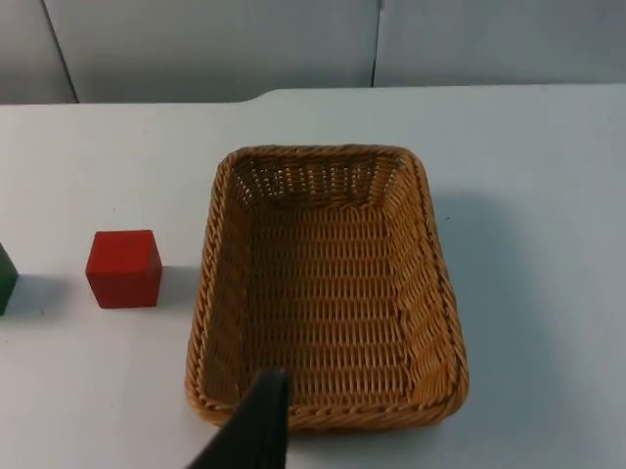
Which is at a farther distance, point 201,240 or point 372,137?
point 372,137

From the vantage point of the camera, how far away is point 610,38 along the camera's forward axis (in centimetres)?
78.5

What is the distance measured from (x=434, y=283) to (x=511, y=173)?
248 millimetres

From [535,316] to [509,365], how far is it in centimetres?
6.1

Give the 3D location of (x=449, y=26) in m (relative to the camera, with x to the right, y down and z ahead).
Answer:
(0.176, -0.288, 0.769)

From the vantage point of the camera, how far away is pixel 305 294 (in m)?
0.544

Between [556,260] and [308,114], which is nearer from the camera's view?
[556,260]

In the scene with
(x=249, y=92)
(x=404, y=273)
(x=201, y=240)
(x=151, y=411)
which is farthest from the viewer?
(x=249, y=92)

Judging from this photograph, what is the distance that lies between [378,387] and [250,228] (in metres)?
0.210

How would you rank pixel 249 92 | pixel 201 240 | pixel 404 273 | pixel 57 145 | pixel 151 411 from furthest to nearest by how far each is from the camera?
1. pixel 249 92
2. pixel 57 145
3. pixel 201 240
4. pixel 404 273
5. pixel 151 411

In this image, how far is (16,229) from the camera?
0.610m

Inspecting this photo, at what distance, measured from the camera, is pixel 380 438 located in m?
0.453

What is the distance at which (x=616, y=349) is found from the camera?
50.6 cm

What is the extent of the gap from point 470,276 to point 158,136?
0.398m

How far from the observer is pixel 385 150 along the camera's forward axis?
0.578m

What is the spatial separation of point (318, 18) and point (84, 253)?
0.410 metres

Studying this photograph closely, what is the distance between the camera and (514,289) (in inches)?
21.64

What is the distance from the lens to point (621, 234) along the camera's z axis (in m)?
0.595

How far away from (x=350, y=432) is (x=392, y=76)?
1.736 feet

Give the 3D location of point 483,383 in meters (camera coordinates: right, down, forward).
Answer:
(0.139, 0.107, 0.485)

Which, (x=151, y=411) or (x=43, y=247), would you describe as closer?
(x=151, y=411)

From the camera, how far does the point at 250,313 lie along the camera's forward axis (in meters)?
0.529

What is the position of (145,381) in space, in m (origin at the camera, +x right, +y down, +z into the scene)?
(-0.136, 0.106, 0.489)
